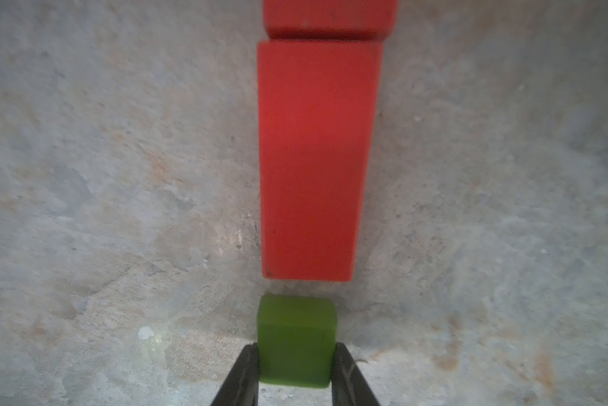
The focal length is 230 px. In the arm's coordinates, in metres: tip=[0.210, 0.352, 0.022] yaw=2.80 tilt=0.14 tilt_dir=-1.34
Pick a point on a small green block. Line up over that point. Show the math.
Small green block: at (297, 338)
Going straight down, the gripper lands at: (295, 351)
Error right in the image: about 0.001 m
Error up in the image: about 0.011 m
Image right, in the arm's axes = (cos(yaw), sin(yaw)) = (cos(2.80), sin(2.80)) = (-0.942, 0.335)
Image up, in the arm's axes = (-sin(yaw), cos(yaw)) = (-0.335, -0.942)
Move = error right * image right + error up * image up = 0.001 * (-0.942, 0.335) + 0.011 * (-0.335, -0.942) = (-0.005, -0.010) m
Goal = tip + move = (0.210, 0.352) + (-0.005, -0.010) = (0.205, 0.342) m
Distance to move = sqrt((-0.005)^2 + (-0.010)^2) = 0.011 m
Lined up before the move (within 0.02 m)? 0.011 < 0.02, so yes
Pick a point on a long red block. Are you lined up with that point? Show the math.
Long red block: at (316, 158)
Going straight down, the gripper lands at: (295, 351)
Error right in the image: about 0.006 m
Error up in the image: about 0.072 m
Image right, in the arm's axes = (cos(yaw), sin(yaw)) = (cos(2.80), sin(2.80)) = (-0.942, 0.335)
Image up, in the arm's axes = (-sin(yaw), cos(yaw)) = (-0.335, -0.942)
Move = error right * image right + error up * image up = 0.006 * (-0.942, 0.335) + 0.072 * (-0.335, -0.942) = (-0.030, -0.066) m
Goal = tip + move = (0.210, 0.352) + (-0.030, -0.066) = (0.180, 0.286) m
Distance to move = sqrt((-0.030)^2 + (-0.066)^2) = 0.072 m
Lined up (within 0.02 m)? 0.072 >= 0.02, so no
